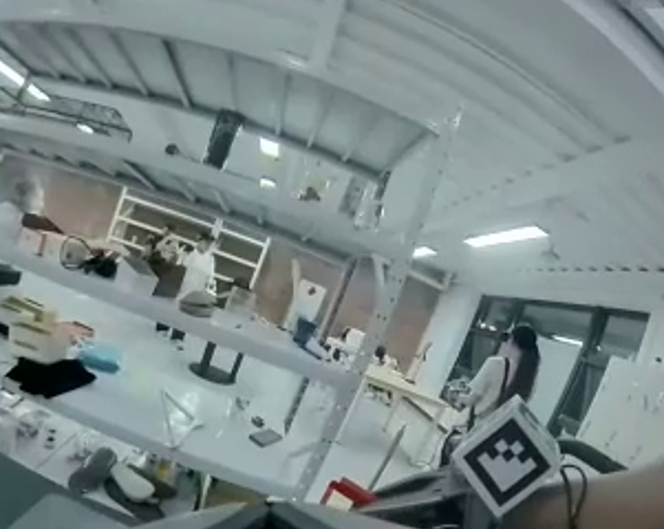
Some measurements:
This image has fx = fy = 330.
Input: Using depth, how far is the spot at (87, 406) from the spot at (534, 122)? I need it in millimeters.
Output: Roughly 2939 millimeters.
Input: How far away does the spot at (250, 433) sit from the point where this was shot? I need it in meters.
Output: Roughly 1.180 meters.
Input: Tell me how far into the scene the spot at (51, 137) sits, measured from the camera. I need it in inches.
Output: Roughly 32.1 inches.
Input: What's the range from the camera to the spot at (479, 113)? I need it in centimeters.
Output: Roughly 236.0 centimeters.
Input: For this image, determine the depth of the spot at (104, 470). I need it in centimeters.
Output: Roughly 97.3 centimeters.
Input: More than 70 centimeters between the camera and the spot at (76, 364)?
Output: Yes.
